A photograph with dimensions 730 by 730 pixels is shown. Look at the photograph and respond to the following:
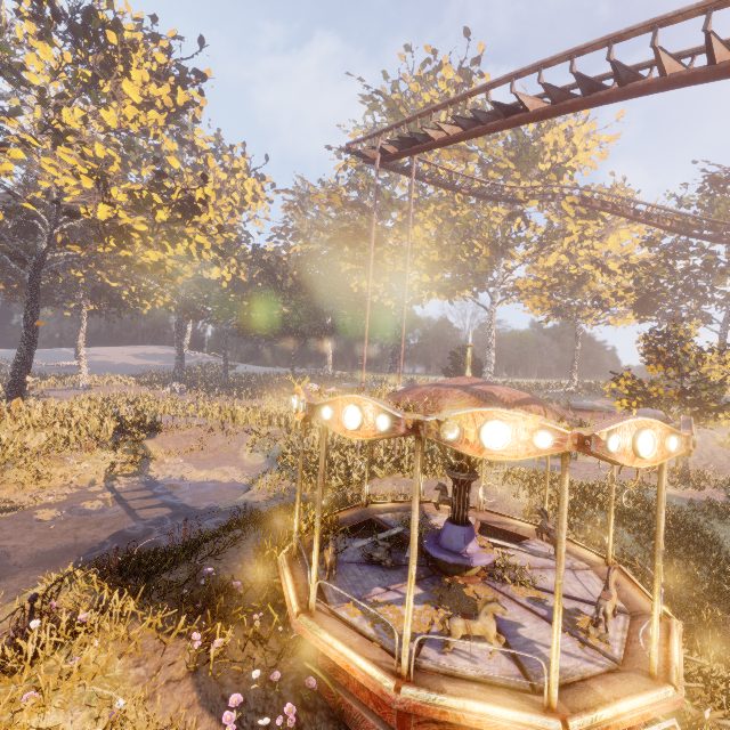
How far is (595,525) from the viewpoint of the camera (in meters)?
12.9

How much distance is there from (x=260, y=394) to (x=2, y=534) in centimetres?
3534

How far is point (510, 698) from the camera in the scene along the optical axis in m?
4.84

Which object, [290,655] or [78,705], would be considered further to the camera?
[290,655]

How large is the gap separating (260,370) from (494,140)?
58.5m

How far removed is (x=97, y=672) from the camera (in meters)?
5.59

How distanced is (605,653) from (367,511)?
6.52m

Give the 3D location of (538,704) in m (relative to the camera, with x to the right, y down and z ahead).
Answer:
(2.28, 4.45, 4.79)

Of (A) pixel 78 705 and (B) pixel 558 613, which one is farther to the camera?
(A) pixel 78 705

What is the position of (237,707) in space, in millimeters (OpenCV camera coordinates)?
(-2010, 5418, 5770)

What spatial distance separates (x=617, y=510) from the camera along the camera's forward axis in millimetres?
13086

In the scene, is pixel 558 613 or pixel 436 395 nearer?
pixel 558 613

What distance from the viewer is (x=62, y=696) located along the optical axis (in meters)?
5.37

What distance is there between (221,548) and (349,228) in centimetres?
3415

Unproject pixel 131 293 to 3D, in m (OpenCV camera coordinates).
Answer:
(-29.74, -9.09, 46.53)

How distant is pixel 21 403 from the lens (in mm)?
23312

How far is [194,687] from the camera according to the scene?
19.6ft

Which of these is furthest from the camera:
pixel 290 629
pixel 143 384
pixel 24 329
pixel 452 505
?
pixel 143 384

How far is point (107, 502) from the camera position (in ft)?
49.3

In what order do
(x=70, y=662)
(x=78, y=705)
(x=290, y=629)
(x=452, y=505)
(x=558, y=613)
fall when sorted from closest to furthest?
(x=558, y=613)
(x=78, y=705)
(x=70, y=662)
(x=290, y=629)
(x=452, y=505)

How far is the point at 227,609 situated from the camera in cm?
775

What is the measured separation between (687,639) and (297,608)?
365 inches

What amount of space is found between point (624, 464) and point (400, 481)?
12.4 metres
